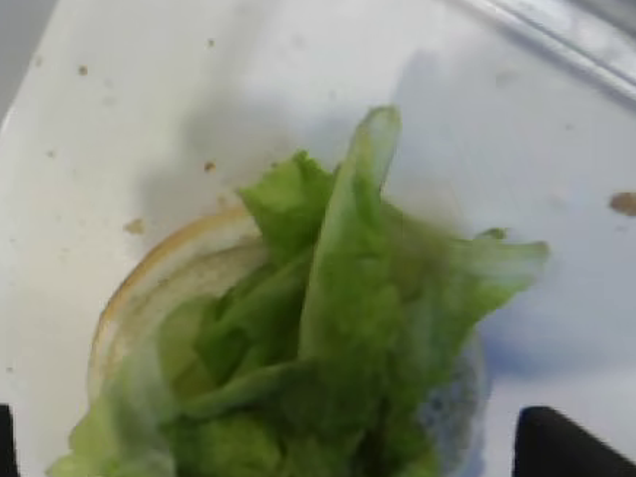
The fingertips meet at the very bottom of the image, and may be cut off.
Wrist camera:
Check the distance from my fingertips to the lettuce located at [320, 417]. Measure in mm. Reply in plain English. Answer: Measured at the fingertips, my distance to the lettuce located at [320, 417] is 16 millimetres.
